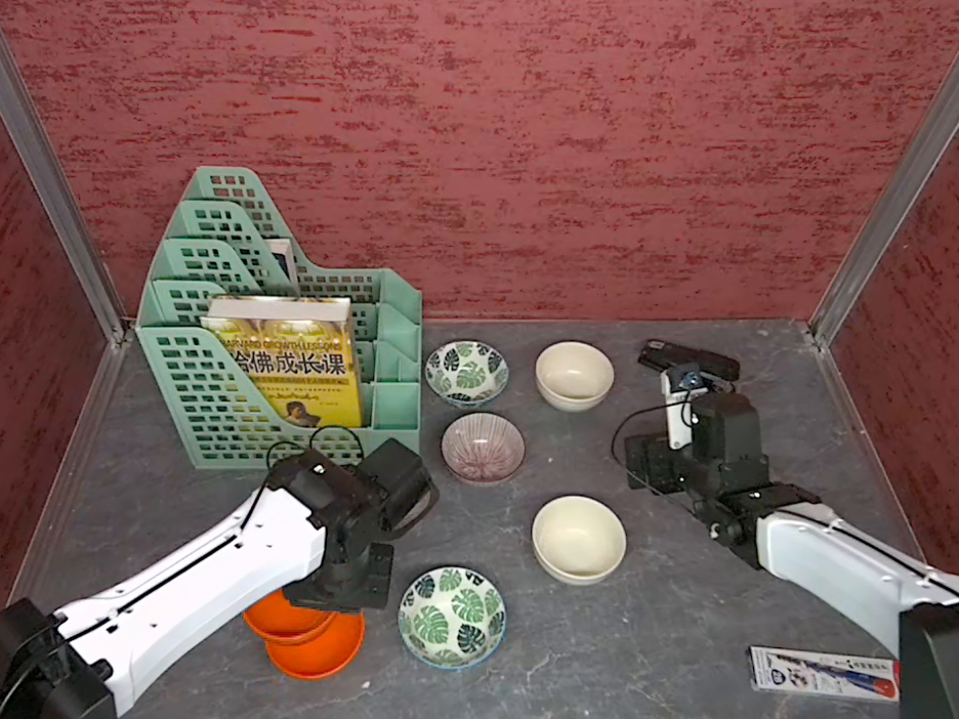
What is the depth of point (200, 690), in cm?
85.7
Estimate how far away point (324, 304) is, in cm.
87.9
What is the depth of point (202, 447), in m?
1.01
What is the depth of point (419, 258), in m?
1.18
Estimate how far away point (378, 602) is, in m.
0.72
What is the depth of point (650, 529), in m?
0.99
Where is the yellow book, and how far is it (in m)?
(300, 353), 0.894 m
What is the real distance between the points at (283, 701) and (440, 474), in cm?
35.5
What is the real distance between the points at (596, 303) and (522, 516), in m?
0.42
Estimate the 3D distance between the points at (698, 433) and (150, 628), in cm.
52.3
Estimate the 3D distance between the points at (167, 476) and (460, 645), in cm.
47.5
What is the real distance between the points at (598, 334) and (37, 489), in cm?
88.0
